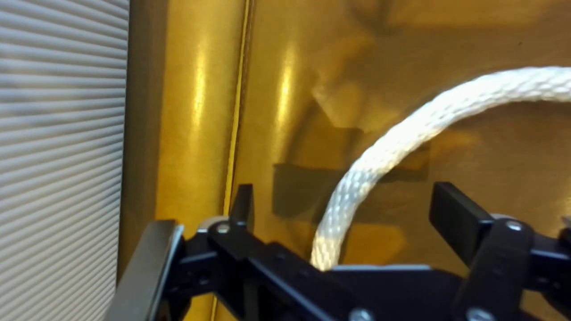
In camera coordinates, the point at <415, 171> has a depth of 202 mm.
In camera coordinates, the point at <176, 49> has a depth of 209 mm.
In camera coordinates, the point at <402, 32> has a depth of 189 mm.
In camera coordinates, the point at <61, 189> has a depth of 195 mm.
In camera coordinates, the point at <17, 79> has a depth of 155 mm.
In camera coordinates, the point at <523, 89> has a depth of 165 mm.
